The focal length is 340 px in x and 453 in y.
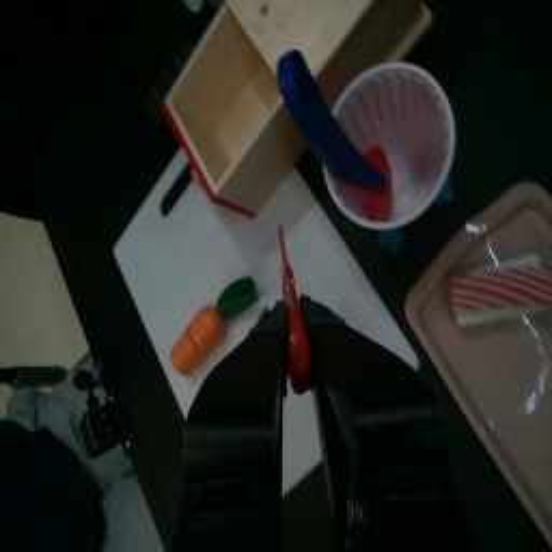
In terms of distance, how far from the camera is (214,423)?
7.3 centimetres

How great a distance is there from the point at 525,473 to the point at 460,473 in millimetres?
56

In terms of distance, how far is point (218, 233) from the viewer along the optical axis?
44.5cm

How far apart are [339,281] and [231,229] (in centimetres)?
14.8

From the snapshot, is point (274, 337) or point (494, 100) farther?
point (494, 100)

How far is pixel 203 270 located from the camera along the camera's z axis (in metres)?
0.454

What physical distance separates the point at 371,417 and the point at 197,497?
3.9cm

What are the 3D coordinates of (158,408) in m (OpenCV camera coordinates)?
(-0.168, 0.141, 0.483)

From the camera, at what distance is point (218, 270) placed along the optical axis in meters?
0.445

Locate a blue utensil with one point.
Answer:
(315,119)

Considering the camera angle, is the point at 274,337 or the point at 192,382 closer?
the point at 274,337

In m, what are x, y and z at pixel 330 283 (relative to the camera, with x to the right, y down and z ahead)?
(0.064, 0.006, 0.391)

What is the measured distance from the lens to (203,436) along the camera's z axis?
7.2cm

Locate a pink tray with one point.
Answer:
(488, 365)

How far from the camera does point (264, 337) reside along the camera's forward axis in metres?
0.106

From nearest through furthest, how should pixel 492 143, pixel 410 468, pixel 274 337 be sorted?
1. pixel 410 468
2. pixel 274 337
3. pixel 492 143

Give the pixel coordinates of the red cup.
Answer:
[404,134]

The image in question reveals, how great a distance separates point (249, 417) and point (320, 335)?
0.129ft

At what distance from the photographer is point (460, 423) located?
1.129ft

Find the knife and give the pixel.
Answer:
[292,328]

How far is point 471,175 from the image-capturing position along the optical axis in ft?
1.151
